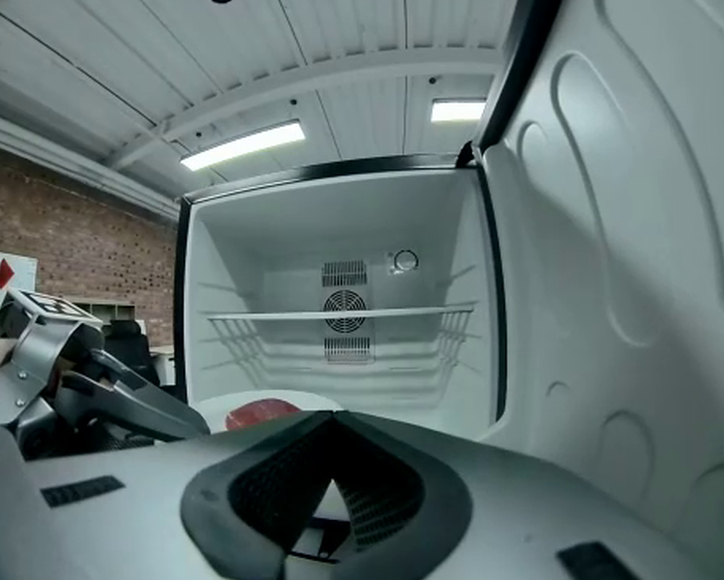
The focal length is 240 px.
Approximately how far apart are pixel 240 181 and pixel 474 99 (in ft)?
6.456

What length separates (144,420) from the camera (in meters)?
0.105

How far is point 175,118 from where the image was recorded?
1.480 metres

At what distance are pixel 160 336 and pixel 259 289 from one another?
3239mm

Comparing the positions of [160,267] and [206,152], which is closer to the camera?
[206,152]

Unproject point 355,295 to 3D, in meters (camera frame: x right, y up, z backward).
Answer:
(-0.012, -0.011, -0.455)

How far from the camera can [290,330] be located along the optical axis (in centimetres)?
45.8

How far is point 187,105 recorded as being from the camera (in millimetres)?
1431

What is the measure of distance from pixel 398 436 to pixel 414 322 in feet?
1.230

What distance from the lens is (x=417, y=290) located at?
451 mm

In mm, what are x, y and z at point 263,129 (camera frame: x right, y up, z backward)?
(-747, 1283, -1585)

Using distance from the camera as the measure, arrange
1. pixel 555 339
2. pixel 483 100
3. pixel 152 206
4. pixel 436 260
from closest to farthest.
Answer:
pixel 555 339
pixel 436 260
pixel 483 100
pixel 152 206

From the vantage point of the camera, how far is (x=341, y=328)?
0.451 m

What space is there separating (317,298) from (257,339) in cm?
14.5

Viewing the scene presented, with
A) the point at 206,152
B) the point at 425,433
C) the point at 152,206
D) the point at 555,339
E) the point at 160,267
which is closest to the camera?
the point at 425,433

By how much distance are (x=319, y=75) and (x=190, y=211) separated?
176.0cm

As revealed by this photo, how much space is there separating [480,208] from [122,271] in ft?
11.019

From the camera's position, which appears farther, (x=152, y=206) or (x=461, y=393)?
(x=152, y=206)

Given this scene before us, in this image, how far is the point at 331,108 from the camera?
184.8cm

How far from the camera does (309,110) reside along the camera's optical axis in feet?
6.006

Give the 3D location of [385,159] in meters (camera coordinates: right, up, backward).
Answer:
(0.030, 0.154, -0.264)

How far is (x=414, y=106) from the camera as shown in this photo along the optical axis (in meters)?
1.885
